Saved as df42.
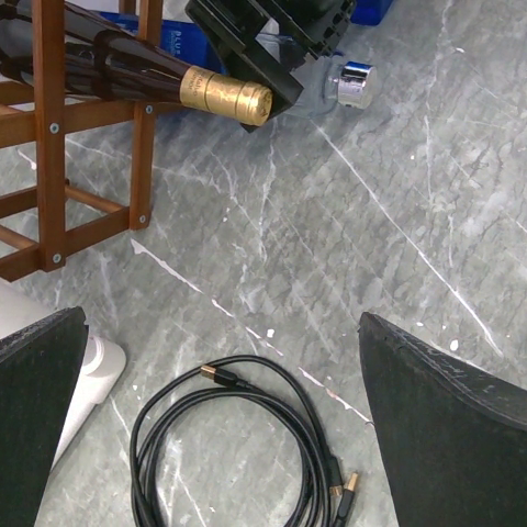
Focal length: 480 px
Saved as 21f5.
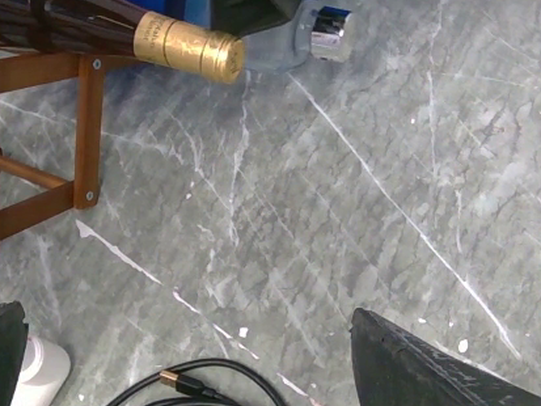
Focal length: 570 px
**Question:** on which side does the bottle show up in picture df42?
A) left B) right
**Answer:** A

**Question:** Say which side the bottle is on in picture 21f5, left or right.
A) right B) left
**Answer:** B

